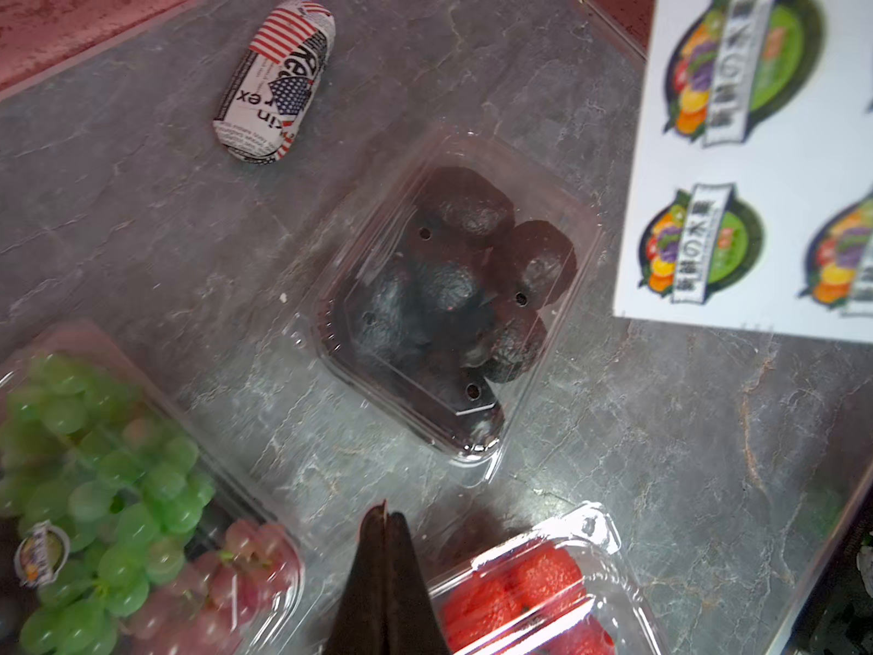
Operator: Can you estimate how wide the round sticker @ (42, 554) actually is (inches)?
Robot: My estimate is 0.9 inches.
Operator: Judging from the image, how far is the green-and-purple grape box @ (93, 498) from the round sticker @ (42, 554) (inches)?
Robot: ~1.0 inches
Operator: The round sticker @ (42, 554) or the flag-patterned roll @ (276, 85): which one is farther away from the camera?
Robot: The flag-patterned roll is further away.
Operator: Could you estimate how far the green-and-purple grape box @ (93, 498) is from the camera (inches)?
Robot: 7.0 inches from the camera.
